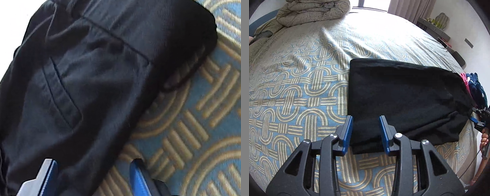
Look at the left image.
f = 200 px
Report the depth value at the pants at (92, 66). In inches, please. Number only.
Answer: 5
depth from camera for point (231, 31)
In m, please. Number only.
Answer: 0.10
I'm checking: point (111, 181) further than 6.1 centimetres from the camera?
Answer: Yep.
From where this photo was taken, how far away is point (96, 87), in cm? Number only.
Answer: 13
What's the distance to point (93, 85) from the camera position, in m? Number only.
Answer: 0.13
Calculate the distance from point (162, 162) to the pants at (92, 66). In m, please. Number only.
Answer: 0.08
